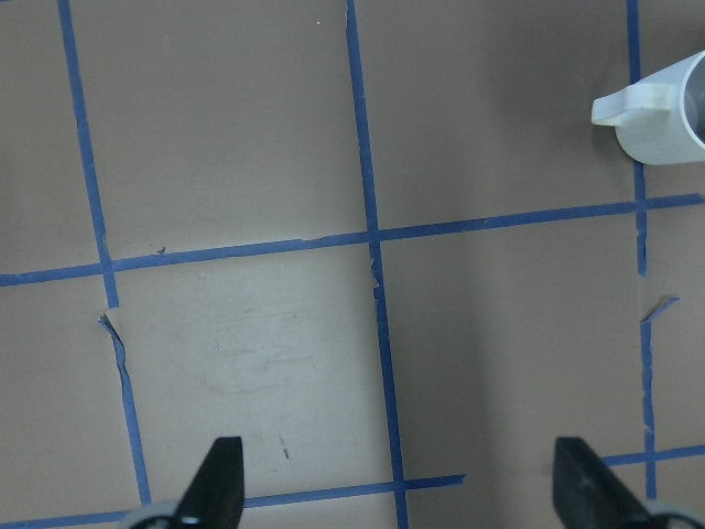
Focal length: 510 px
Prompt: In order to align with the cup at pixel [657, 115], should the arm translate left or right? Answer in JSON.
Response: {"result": "right"}

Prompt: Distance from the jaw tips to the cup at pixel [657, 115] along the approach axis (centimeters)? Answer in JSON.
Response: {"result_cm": 22.4}

